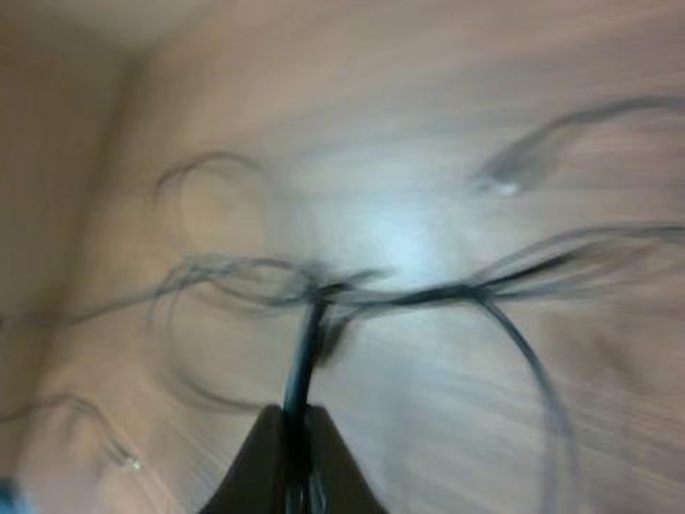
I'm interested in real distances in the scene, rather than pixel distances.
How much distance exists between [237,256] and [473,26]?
28.2cm

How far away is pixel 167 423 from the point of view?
1.536 ft

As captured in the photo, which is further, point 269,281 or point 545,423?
point 269,281

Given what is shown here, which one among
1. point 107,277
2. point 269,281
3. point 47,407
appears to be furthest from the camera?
point 47,407

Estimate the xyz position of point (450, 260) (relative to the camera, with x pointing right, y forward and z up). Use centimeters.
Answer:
(6.8, 30.5, -0.2)

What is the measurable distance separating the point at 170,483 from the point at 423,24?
47.3cm

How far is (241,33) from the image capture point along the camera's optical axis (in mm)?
556

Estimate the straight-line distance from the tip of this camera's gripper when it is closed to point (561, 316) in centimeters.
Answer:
20.3

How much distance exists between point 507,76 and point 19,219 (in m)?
0.764

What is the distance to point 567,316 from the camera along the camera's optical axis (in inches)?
9.99

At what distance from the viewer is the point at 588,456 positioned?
0.765 feet

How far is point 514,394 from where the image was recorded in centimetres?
26.1

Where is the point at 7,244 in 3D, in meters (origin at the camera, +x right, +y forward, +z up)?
(-0.553, 0.709, 0.020)

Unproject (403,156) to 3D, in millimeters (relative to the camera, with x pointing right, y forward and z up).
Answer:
(44, 349, 75)

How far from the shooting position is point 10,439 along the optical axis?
73.7 centimetres

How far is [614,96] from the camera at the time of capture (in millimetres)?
264

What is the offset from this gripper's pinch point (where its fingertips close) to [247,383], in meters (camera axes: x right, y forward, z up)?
(-0.075, 0.308, -0.077)

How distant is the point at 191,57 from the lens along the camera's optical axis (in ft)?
2.091

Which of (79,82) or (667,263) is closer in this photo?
(667,263)

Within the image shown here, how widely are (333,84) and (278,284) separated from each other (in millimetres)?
187

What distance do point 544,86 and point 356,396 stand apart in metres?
0.232

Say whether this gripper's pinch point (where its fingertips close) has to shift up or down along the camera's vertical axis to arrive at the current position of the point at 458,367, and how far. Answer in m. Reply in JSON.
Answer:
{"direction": "down", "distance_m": 0.031}

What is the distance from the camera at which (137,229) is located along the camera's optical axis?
62.5 cm

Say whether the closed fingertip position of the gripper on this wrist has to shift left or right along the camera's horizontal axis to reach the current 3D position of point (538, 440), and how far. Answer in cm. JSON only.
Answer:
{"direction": "right", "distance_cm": 11.0}

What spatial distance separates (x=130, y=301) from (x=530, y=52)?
528mm

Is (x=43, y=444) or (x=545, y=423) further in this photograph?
(x=43, y=444)

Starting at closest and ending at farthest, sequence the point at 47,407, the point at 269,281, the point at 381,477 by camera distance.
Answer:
the point at 381,477 < the point at 269,281 < the point at 47,407
